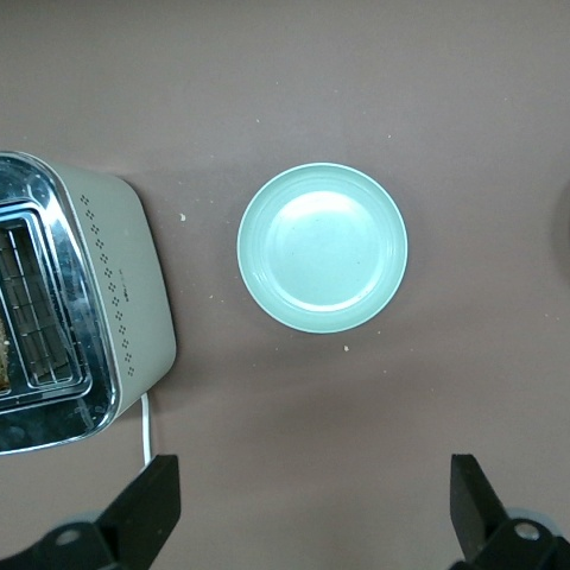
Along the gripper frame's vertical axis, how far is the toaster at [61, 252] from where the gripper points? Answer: 7.4 cm up
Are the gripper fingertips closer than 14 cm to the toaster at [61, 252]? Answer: nope
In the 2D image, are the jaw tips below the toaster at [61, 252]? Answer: yep
